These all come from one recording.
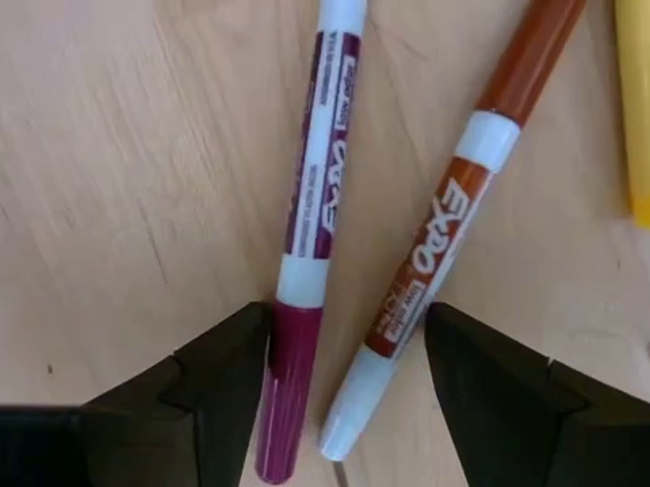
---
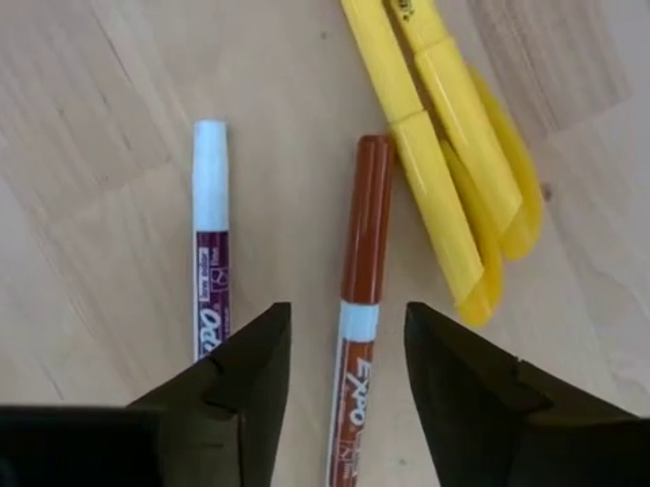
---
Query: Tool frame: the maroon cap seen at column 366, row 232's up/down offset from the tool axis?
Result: 0.020m up
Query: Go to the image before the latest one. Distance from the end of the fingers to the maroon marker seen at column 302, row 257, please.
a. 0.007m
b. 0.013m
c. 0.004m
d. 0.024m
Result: d. 0.024m
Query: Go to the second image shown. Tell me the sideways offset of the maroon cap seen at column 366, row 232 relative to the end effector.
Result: 0.005m to the right
